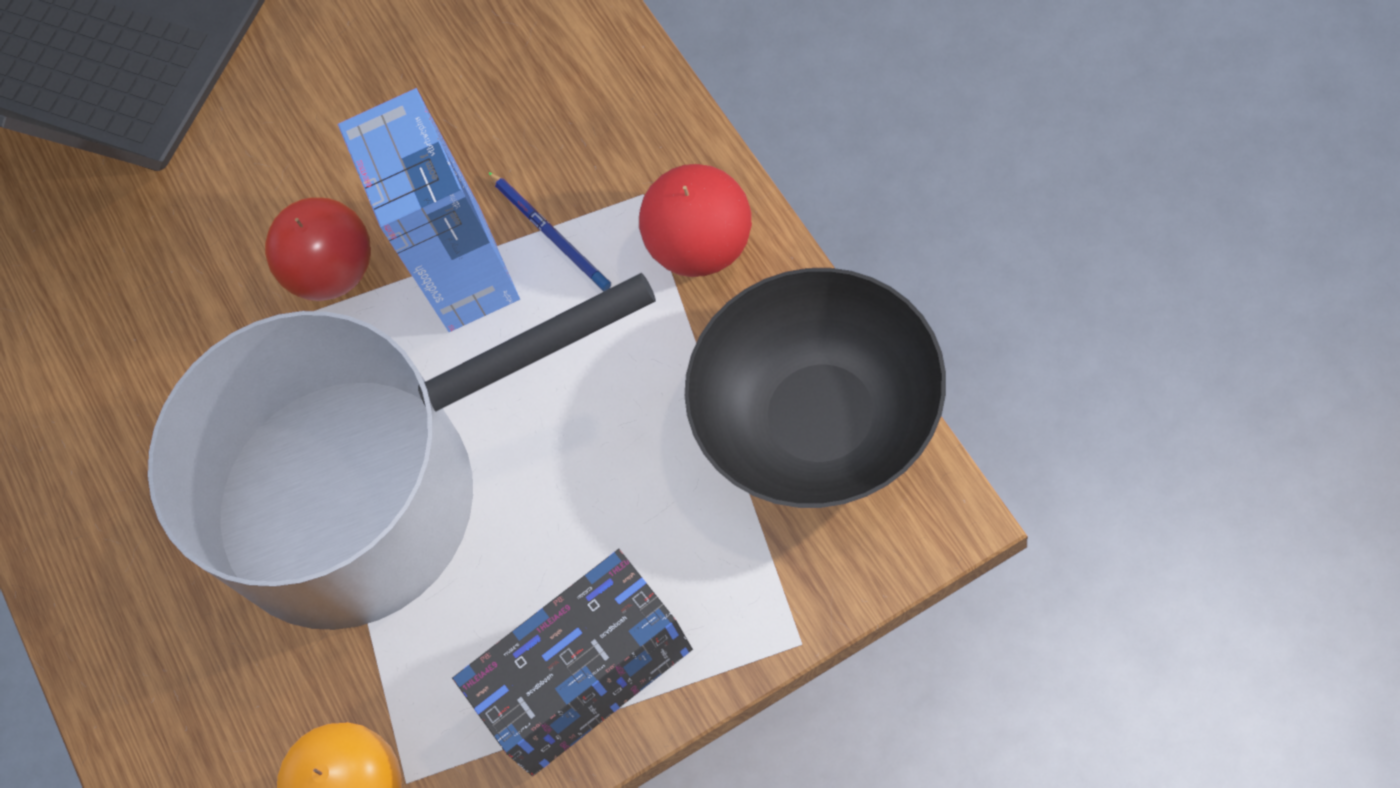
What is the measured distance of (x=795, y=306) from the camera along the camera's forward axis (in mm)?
1286

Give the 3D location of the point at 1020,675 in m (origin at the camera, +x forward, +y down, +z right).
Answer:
(1.993, 0.315, 0.359)

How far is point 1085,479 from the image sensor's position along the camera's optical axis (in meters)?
2.072

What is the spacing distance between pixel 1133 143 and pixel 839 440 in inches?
44.20

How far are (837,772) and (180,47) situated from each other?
3.430ft

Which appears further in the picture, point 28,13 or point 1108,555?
point 1108,555

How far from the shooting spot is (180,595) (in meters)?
1.300

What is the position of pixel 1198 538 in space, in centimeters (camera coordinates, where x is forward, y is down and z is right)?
(202.4, 16.4, 56.7)

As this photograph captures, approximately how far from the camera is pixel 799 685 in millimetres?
1226

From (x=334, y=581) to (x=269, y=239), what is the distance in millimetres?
298

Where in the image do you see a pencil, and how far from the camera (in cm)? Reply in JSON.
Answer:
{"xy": [551, 233], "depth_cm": 136.3}

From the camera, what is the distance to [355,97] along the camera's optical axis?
57.22 inches

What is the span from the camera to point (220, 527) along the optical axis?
1.311m

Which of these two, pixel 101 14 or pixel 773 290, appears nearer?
pixel 773 290

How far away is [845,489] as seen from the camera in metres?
1.233

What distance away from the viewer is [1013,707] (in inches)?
77.94

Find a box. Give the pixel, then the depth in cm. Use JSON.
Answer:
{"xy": [573, 663], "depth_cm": 115.6}

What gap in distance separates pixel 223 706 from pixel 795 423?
0.453 meters

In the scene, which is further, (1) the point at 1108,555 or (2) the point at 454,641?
(1) the point at 1108,555
